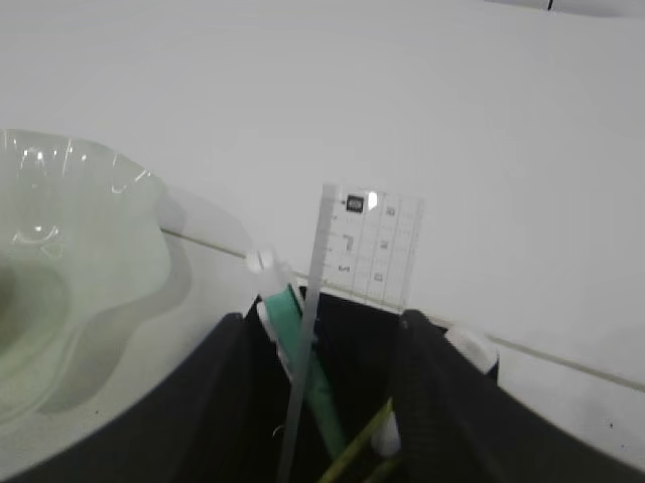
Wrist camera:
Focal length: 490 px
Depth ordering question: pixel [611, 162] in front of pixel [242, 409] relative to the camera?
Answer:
no
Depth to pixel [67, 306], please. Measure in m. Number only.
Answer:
0.278
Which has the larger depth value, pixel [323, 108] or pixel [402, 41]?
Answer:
pixel [402, 41]
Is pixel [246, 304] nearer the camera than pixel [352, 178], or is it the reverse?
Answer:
pixel [246, 304]
